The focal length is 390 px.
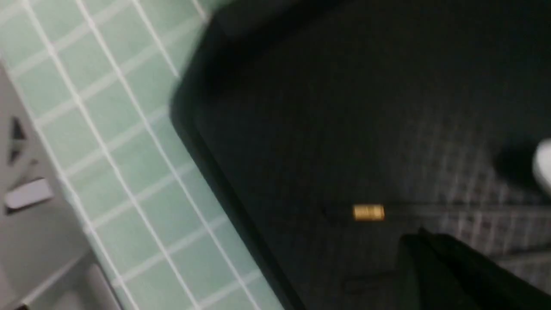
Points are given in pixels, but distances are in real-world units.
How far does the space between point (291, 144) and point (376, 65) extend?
0.079 m

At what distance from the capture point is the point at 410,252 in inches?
3.86

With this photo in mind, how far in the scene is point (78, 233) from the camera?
293mm

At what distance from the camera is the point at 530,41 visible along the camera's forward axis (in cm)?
25.7

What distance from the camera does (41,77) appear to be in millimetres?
296

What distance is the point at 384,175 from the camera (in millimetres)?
266

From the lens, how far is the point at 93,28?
29.1 centimetres

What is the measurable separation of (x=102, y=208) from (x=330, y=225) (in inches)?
6.63

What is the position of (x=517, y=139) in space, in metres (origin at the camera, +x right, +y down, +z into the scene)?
(0.153, -0.015, 0.257)

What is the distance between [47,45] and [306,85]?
198mm

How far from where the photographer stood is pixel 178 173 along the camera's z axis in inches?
11.17

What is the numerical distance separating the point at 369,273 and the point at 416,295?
189 millimetres

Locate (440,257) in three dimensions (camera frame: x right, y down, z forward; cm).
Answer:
(3.8, 2.3, 9.6)

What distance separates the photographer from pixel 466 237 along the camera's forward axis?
0.259 meters

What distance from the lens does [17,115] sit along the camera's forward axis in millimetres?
297

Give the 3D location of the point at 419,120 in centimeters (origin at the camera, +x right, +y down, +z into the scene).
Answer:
(9.1, -2.8, 26.4)

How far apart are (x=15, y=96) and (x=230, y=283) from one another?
216 mm

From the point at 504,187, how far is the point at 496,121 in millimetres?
44
